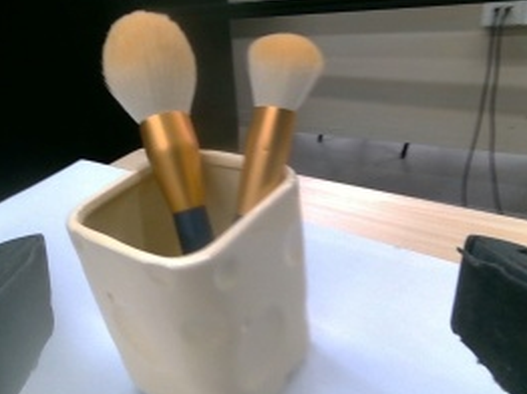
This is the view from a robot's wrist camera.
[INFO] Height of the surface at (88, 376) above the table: 0 inches
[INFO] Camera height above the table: 7 inches
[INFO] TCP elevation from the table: 5 inches
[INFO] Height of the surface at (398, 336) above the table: 0 inches
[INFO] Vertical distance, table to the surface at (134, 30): 7 inches
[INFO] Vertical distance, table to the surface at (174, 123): 5 inches
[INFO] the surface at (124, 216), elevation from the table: 4 inches
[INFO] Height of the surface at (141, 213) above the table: 3 inches
